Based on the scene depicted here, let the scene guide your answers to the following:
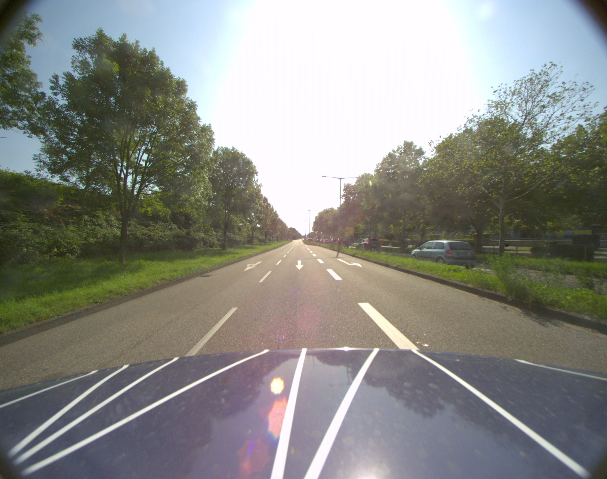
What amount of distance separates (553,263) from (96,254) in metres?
27.2

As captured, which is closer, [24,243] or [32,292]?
[32,292]

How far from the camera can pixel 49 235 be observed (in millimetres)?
12377

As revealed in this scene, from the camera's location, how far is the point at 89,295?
18.5 ft

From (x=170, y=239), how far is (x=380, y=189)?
2477 centimetres

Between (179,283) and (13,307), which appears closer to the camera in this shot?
(13,307)

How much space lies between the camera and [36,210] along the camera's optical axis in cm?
1275

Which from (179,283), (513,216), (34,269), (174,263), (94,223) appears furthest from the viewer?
(513,216)

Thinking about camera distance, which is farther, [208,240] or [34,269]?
[208,240]

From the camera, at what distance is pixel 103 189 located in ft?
26.9

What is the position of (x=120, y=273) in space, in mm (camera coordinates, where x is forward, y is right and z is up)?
(8806, -7627, -1310)

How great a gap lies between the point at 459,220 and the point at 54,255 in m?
36.9

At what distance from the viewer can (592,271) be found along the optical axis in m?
9.83

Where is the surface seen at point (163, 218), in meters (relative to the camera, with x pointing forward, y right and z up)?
(22.95, -15.18, 2.50)

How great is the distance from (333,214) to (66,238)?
6216 cm

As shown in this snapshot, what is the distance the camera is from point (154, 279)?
7871mm

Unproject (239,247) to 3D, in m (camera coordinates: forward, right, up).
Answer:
(30.32, -9.29, -0.85)

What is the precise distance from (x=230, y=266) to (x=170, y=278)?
5843 mm

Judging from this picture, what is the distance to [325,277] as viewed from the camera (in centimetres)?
914

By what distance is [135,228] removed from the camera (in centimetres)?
1848

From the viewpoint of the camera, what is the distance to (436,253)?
11357mm

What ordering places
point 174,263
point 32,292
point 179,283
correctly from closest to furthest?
point 32,292, point 179,283, point 174,263

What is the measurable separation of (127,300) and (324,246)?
34403 millimetres
